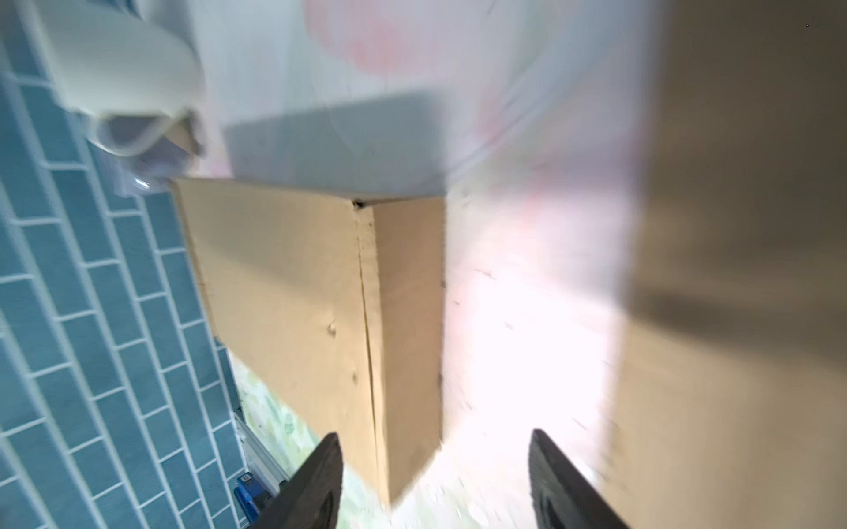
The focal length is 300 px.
lateral correction for the box located at <284, 292>:
left
the box located at <284, 292> depth from viewpoint (mm):
183
